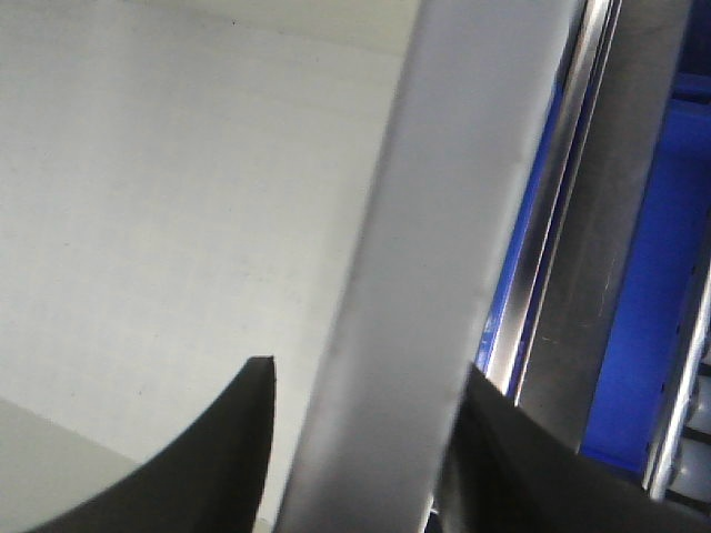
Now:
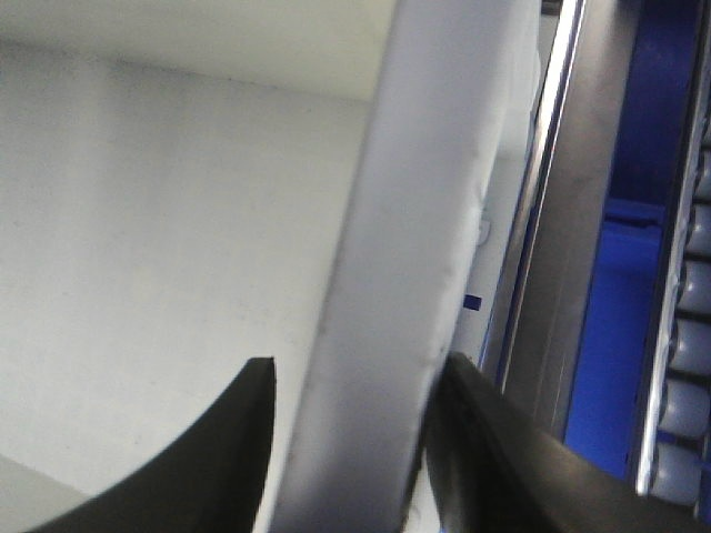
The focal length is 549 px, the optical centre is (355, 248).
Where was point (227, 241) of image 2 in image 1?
[259, 104]
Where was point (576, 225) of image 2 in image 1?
[644, 80]
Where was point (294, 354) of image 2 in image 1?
[334, 222]
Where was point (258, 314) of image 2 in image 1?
[295, 182]
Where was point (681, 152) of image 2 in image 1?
out of view
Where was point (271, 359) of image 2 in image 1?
on the gripper
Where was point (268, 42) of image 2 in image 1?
out of view
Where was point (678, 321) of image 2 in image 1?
out of view
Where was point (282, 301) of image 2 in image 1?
[320, 167]
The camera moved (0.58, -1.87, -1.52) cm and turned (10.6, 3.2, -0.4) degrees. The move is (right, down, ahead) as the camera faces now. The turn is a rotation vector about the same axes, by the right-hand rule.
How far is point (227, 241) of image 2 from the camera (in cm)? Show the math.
In image 1: (259, 104)
Lens distortion: small
Corrected for the turn = (259, 104) rotated by (-10.6, -3.2, 0.4) degrees = (231, 207)
Disparity in y = 207 - 241 = -34 px
Pixels from centre = 207 - 248 = -41 px
Depth = (focal length · move down - pixels from centre · move ahead) / disparity = (549 · (-1.87) - (-41) · (-1.52)) / (-34) = (-1026.63 - 62.32) / (-34) = -1088.95 / (-34) = 32.0 cm
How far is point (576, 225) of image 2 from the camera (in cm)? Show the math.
In image 1: (644, 80)
Lens distortion: small
Corrected for the turn = (644, 80) rotated by (-10.6, -3.2, 0.4) degrees = (597, 191)
Disparity in y = 191 - 225 = -34 px
Pixels from centre = 191 - 248 = -57 px
Depth = (focal length · move down - pixels from centre · move ahead) / disparity = (549 · (-1.87) - (-57) · (-1.52)) / (-34) = (-1026.63 - 86.64) / (-34) = -1113.27 / (-34) = 32.7 cm
